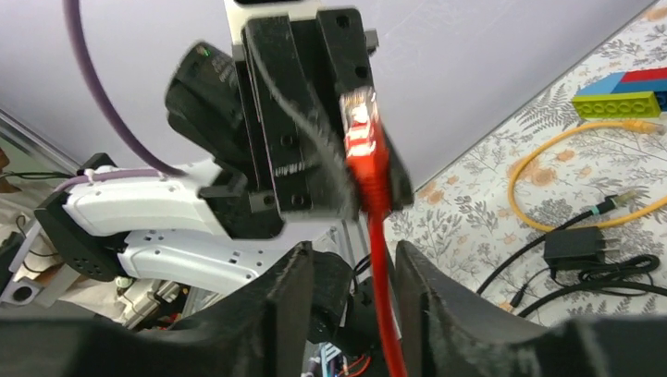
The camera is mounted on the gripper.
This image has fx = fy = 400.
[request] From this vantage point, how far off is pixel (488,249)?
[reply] approx. 47.6 cm
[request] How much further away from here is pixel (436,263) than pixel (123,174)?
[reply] approx. 12.1 cm
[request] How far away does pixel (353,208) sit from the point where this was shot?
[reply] approx. 13.5 cm
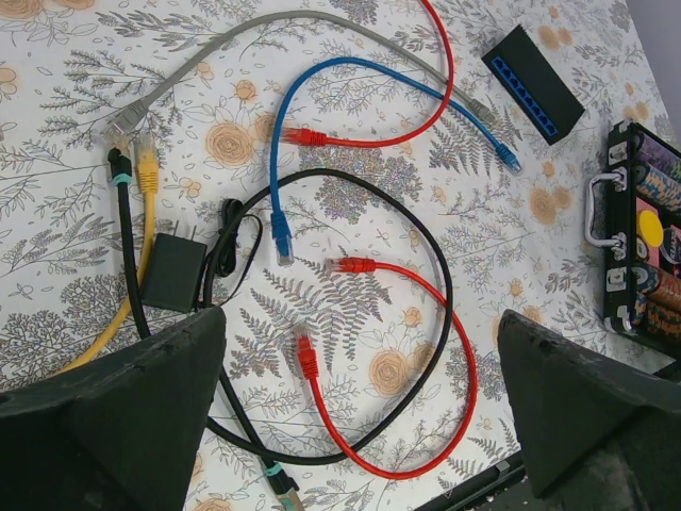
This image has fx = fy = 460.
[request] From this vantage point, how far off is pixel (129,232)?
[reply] approx. 31.8 cm
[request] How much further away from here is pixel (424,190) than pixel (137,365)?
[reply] approx. 36.8 cm
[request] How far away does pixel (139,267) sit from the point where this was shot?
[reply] approx. 33.2 cm
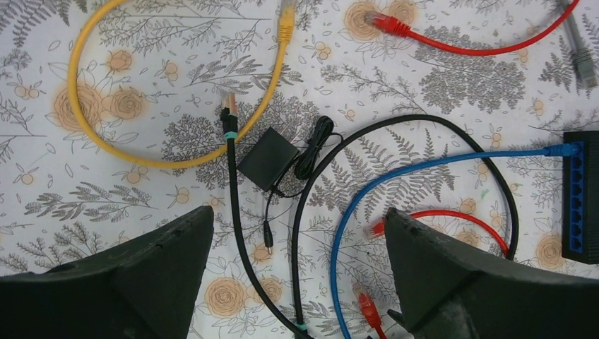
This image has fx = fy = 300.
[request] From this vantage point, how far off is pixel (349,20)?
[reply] approx. 29.9 cm
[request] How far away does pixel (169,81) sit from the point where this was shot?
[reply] approx. 27.9 cm
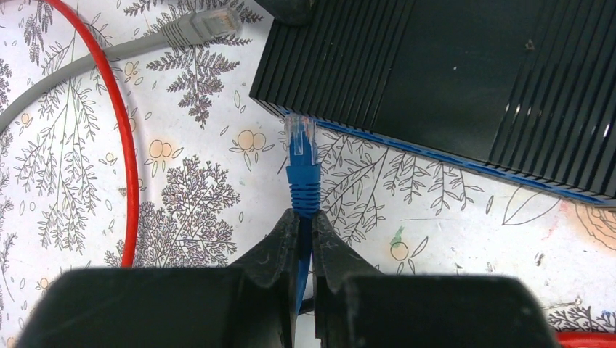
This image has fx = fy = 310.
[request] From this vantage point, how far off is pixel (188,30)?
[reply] approx. 15.9 cm
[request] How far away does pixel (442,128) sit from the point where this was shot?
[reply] approx. 11.2 cm
